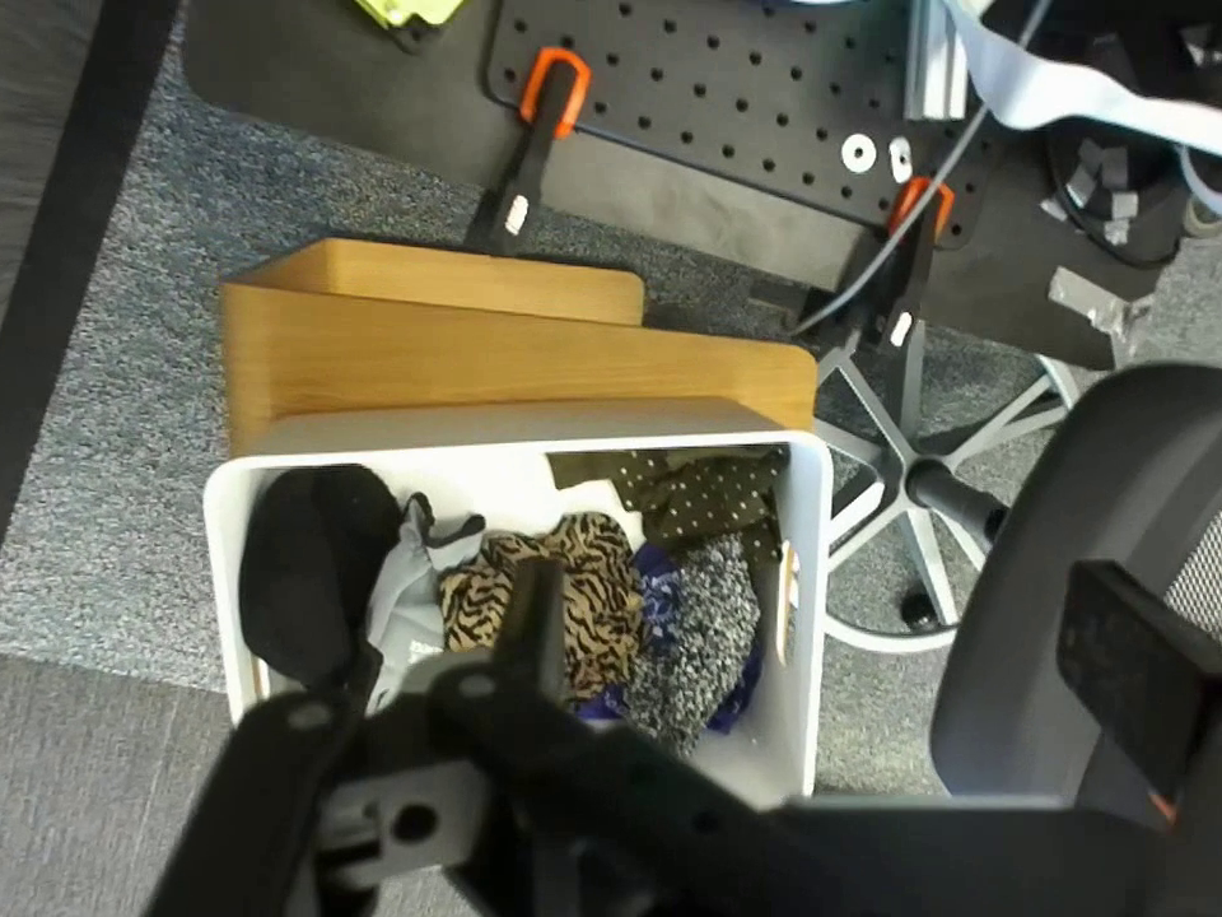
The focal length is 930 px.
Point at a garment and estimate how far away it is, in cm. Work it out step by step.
Position in the image: (401, 628)
Endpoints: (372, 594), (440, 619)
Span in the image = √((440 - 372)² + (619 - 594)²) = 72 px
Actual span ≈ 5.5 cm
Depth = focal length · actual span / span in the image = 930 · 5.5 / 72 = 71.0 cm
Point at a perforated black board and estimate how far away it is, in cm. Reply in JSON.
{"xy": [741, 84], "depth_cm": 52.5}
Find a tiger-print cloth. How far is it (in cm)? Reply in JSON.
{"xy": [588, 543], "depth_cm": 73.0}
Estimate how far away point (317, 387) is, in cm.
69.2
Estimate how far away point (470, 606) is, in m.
0.69
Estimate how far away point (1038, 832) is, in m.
0.09
